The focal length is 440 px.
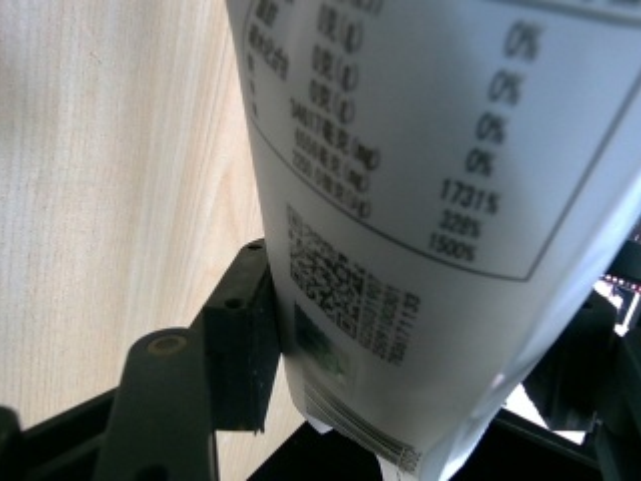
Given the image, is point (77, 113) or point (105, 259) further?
point (105, 259)

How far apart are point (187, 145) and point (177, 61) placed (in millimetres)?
37

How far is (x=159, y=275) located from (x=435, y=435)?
0.173 meters

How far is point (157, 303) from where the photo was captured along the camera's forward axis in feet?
0.733

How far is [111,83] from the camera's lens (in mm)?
164

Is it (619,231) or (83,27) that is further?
(83,27)

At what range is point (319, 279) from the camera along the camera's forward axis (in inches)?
2.64

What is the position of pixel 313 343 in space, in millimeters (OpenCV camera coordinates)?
(-1, 19, 79)

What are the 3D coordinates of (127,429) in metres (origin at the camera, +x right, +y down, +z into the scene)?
(-0.023, 0.023, 0.054)

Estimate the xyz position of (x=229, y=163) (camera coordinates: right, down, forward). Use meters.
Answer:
(-0.048, -0.041, 0.234)

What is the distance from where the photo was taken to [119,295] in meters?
0.202

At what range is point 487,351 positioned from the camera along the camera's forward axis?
0.201 feet

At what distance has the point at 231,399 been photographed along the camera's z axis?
0.262ft

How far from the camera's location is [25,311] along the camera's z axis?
167mm

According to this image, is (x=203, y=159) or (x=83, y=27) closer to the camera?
(x=83, y=27)

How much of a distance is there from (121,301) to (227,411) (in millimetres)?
144

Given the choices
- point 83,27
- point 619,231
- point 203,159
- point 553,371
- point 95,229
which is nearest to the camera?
point 619,231

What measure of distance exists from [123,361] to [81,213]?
83 millimetres

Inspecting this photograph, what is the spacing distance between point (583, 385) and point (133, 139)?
0.572ft

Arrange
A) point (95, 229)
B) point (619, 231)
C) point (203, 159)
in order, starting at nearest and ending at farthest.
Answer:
point (619, 231)
point (95, 229)
point (203, 159)

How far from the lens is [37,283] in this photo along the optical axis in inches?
6.58

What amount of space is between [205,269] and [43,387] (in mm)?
91

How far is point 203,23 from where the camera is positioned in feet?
0.619
